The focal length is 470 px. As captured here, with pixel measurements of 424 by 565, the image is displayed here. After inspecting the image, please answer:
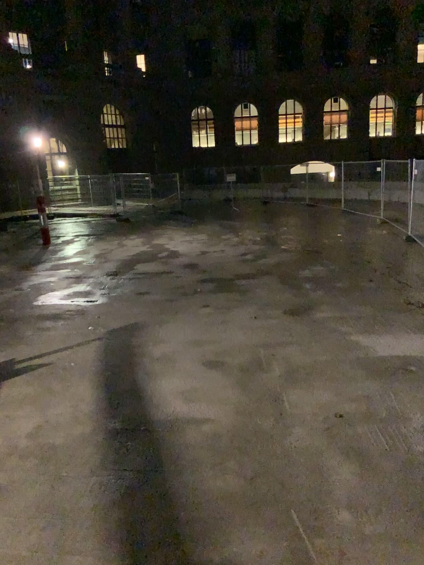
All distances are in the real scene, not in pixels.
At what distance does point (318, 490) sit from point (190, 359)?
2.21 metres

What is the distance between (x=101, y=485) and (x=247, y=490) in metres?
0.98

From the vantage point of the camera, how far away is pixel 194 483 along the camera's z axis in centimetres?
313

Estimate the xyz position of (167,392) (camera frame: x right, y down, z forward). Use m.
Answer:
(-0.40, 1.07, 4.30)

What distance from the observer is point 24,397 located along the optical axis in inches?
172

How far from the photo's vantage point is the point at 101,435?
12.2 ft

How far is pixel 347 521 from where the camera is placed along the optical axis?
277 cm

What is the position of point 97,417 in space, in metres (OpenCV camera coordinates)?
(-0.96, 1.19, 3.96)

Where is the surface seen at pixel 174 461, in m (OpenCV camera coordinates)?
(-0.26, 1.32, 3.36)

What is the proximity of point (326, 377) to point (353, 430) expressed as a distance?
33.8 inches

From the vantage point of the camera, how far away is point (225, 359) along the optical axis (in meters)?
4.95

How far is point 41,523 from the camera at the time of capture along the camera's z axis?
2.88m

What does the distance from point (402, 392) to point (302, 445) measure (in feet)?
3.91

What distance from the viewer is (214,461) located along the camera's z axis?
10.9ft

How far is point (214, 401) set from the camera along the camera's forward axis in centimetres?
411

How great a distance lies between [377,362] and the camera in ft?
15.3
